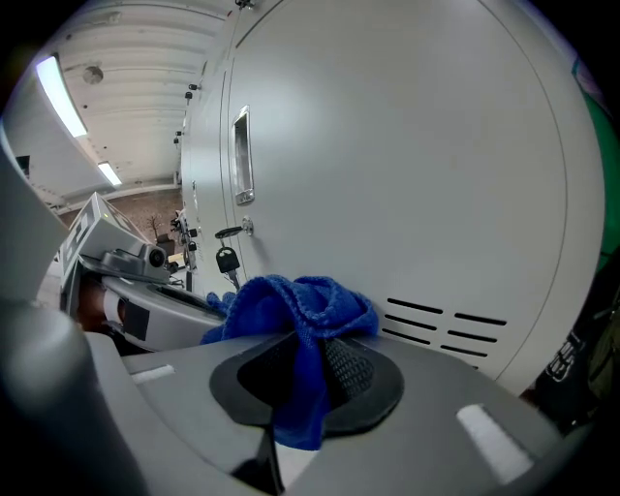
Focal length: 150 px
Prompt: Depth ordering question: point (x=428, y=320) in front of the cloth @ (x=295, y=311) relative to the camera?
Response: yes

